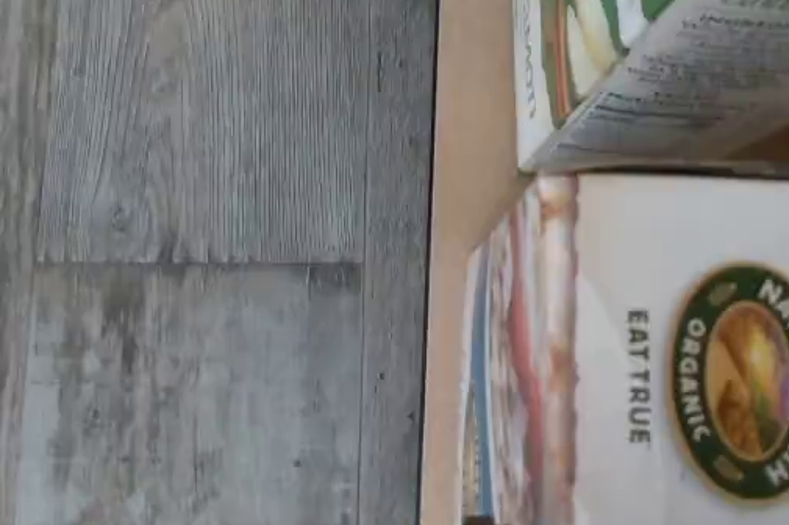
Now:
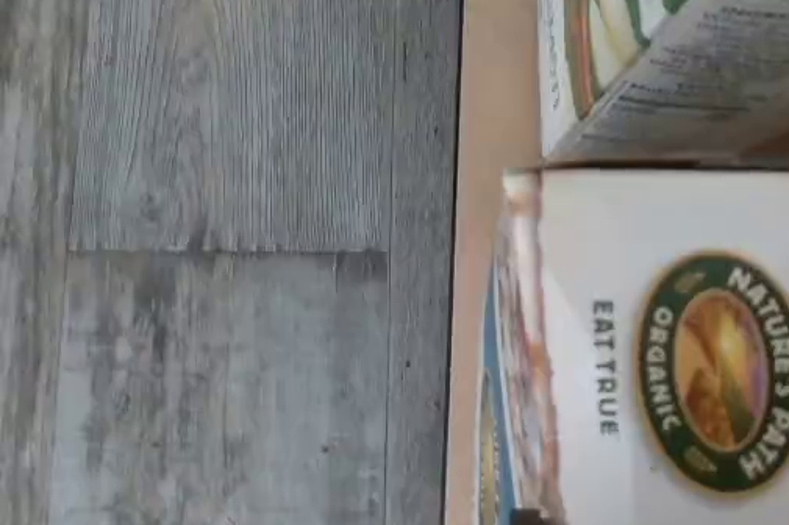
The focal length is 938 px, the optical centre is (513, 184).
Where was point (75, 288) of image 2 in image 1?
[42, 300]
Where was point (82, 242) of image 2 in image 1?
[49, 254]
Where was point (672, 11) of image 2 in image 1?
[651, 19]
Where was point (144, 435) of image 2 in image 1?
[112, 449]
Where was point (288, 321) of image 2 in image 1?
[260, 333]
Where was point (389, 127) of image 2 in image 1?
[363, 137]
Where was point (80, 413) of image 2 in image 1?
[46, 428]
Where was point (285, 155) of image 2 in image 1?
[257, 165]
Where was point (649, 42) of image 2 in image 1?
[627, 51]
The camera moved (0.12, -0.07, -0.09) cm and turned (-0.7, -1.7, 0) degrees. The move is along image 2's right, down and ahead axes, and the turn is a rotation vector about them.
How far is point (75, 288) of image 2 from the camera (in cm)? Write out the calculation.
In image 1: (42, 300)
Lens distortion: small
Corrected for the turn = (42, 300) rotated by (0.7, 1.7, 0) degrees = (77, 287)
Parallax in x = 77 - 75 = 2 px, too small to triangulate
Depth by eye ≈ 39.2 cm
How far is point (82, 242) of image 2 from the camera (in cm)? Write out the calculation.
In image 1: (49, 254)
Lens distortion: small
Corrected for the turn = (49, 254) rotated by (0.7, 1.7, 0) degrees = (84, 242)
Parallax in x = 84 - 82 = 2 px, too small to triangulate
Depth by eye ≈ 39.4 cm
